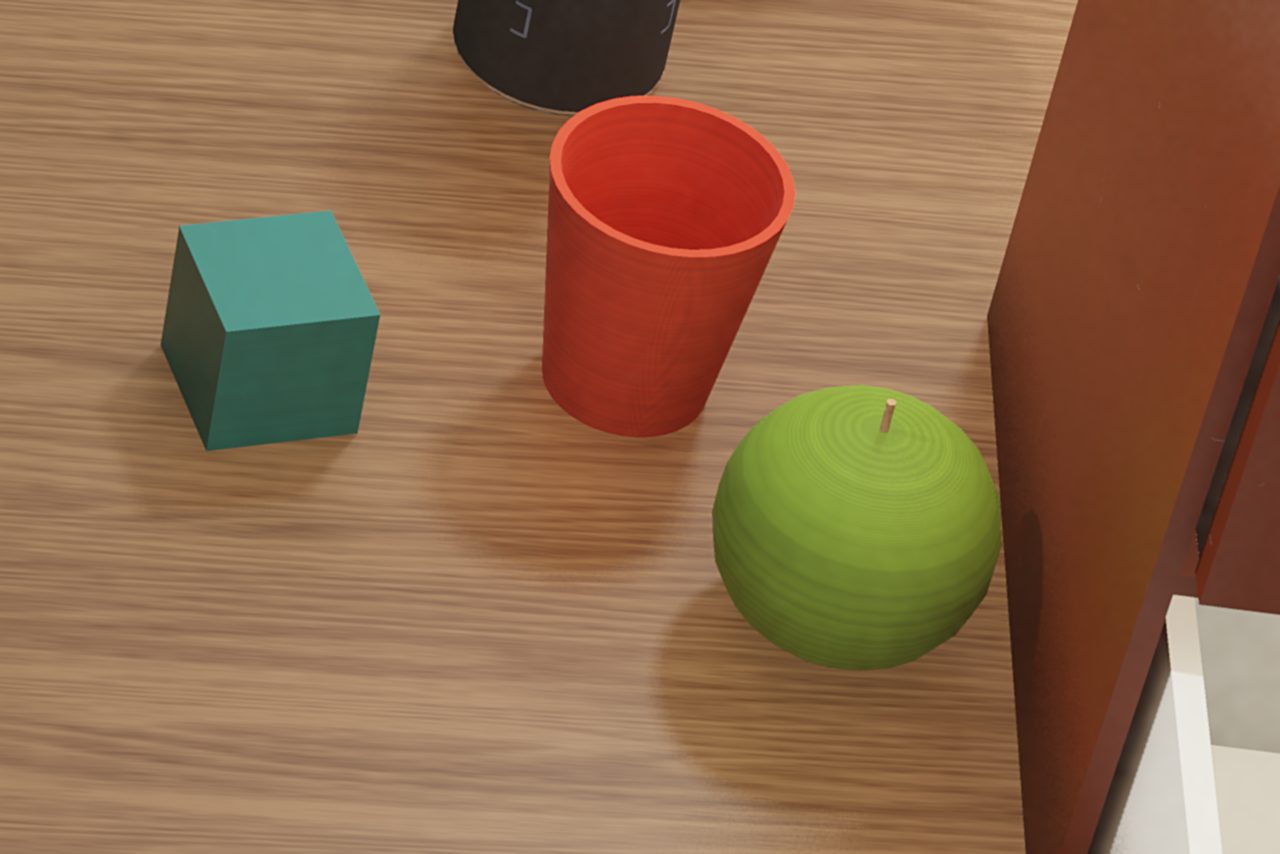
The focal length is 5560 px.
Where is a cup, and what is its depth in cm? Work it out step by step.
Position in the image: (653, 257)
Endpoints: (567, 412), (704, 105)
Apparent size = √((704 − 567)² + (412 − 105)²) = 336 px
True size ≈ 9.5 cm
Depth = focal length × true size ÷ apparent size = 5560 × 9.5 ÷ 336 = 157.2 cm
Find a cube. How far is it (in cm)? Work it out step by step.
Position in the image: (269, 330)
Endpoints: (258, 218), (281, 442)
Apparent size = √((281 − 258)² + (442 − 218)²) = 225 px
True size ≈ 6.3 cm
Depth = focal length × true size ÷ apparent size = 5560 × 6.3 ÷ 225 = 155.7 cm
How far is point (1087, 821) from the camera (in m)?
1.431
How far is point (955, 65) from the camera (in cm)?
173.6
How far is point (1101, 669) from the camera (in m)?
1.418
